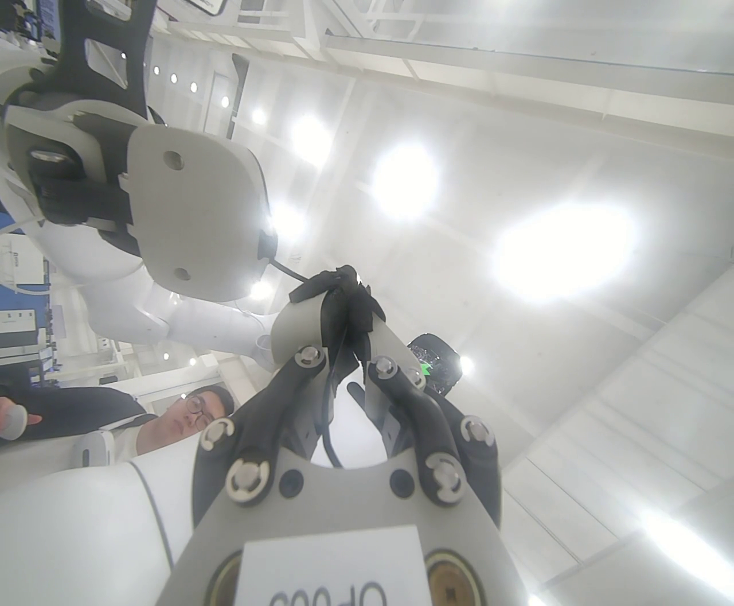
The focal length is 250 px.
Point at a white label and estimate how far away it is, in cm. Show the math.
Location: (378, 567)
Endpoints: (241, 565), (424, 565)
Apparent span = 424 − 241 = 183 px
Actual span ≈ 3.6 cm
Distance = focal length × actual span ÷ apparent span = 250 × 3.6 ÷ 183 = 4.9 cm
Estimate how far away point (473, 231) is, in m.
4.486
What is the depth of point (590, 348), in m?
4.080
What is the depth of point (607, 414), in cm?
384.8
